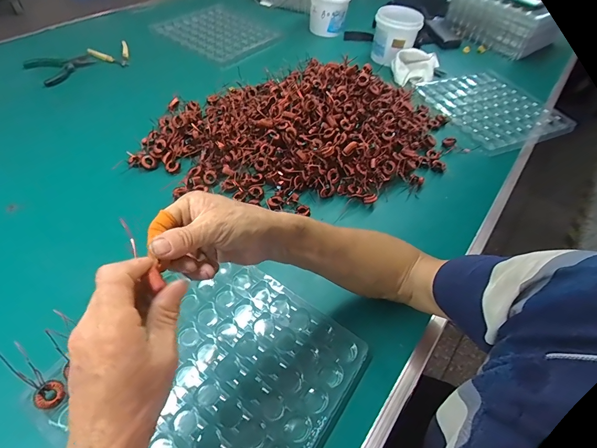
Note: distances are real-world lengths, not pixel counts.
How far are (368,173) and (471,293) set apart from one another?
31.6 centimetres

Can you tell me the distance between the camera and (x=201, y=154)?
629 millimetres

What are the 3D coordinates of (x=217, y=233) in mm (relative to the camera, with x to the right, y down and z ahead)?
(-69, 8, 293)

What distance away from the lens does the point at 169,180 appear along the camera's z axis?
0.596 metres

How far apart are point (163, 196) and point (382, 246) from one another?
37.2cm

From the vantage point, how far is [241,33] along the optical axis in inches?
39.44

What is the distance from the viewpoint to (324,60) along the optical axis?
45.86 inches

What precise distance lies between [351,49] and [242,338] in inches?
37.29

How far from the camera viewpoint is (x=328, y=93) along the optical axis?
669 millimetres

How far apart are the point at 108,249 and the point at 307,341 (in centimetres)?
34.0

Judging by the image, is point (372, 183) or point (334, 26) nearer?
point (372, 183)

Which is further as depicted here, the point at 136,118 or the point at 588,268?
the point at 136,118

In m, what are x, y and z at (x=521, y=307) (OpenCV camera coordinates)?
(0.178, 0.066, 0.271)

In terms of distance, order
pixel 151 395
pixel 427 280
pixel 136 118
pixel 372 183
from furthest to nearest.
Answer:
1. pixel 136 118
2. pixel 372 183
3. pixel 427 280
4. pixel 151 395

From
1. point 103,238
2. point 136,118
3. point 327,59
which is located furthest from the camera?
point 327,59

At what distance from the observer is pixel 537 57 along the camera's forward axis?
1155 millimetres

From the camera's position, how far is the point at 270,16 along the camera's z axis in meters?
1.179

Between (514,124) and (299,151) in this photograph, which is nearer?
(299,151)

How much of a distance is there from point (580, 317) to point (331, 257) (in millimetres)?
218

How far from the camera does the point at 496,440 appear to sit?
8.18 inches

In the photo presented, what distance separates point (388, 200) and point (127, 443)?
518 millimetres

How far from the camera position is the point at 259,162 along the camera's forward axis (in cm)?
61.7

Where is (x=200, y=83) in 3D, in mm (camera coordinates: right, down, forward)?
(-229, -327, 791)
